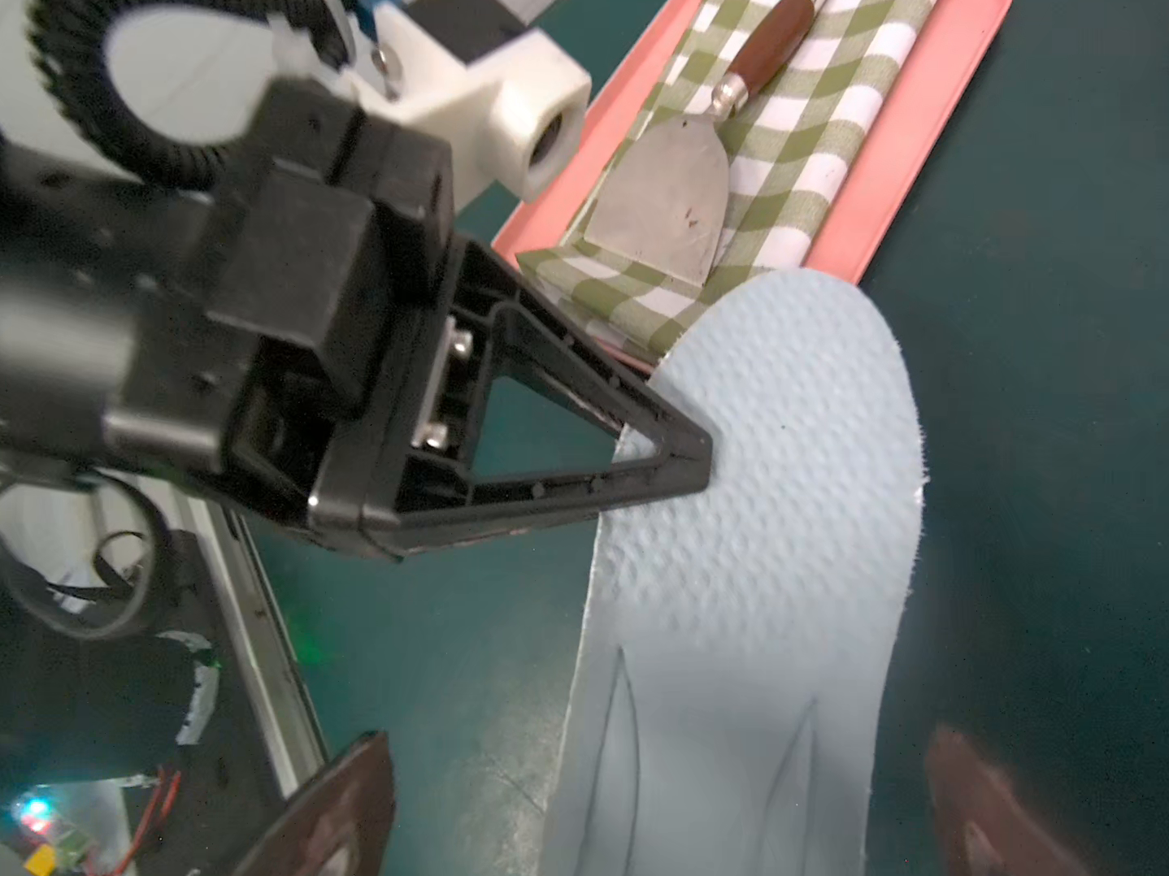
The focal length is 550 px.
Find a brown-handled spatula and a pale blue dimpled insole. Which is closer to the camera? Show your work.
Brown-handled spatula: pixel (660, 208), depth ≈ 31.6 cm
Pale blue dimpled insole: pixel (693, 669), depth ≈ 13.3 cm
Comparison: 13.3 < 31.6
Closer: pale blue dimpled insole
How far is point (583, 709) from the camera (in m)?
0.135
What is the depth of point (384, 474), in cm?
10.7
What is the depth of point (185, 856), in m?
0.257
